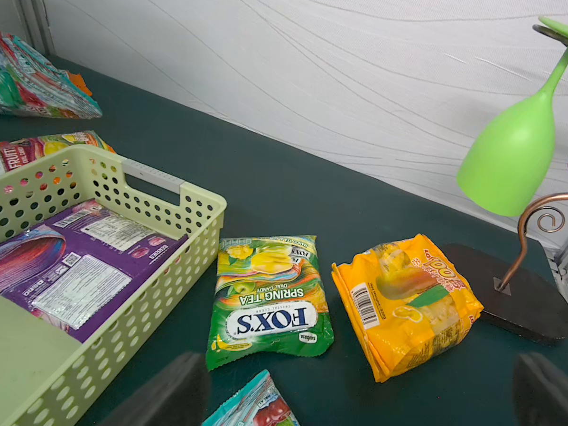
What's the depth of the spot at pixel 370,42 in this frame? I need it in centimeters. 53.0cm
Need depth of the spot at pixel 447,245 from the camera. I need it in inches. 19.9in
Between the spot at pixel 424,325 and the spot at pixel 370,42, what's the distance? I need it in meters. 0.442m
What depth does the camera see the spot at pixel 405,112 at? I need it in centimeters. 56.6cm
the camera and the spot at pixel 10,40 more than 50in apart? Nope
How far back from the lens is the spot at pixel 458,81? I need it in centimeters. 49.7cm
